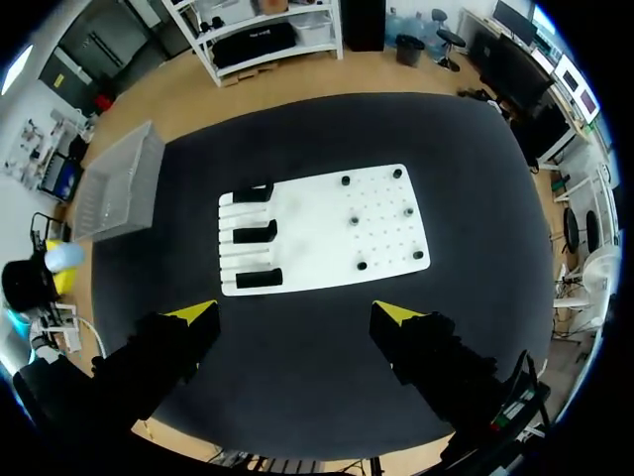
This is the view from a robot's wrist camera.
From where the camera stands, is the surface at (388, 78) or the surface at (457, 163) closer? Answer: The surface at (457, 163)
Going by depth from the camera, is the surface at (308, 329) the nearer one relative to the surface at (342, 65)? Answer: Yes
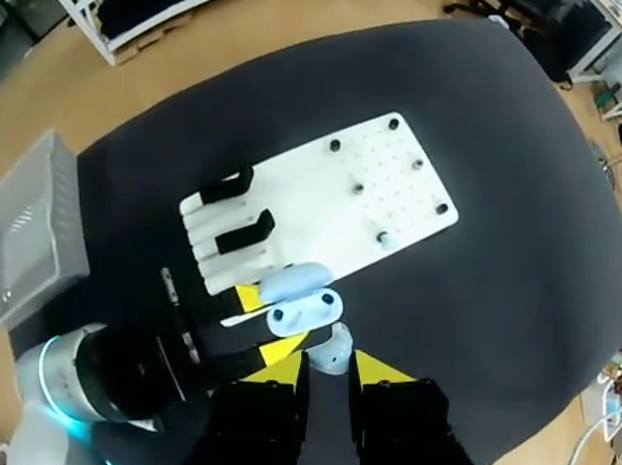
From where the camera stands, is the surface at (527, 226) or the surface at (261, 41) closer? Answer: The surface at (527, 226)
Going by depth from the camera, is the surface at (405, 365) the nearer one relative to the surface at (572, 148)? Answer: Yes
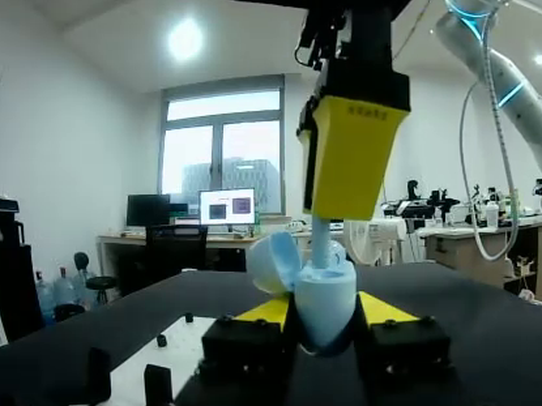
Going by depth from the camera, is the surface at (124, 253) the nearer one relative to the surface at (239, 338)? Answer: No
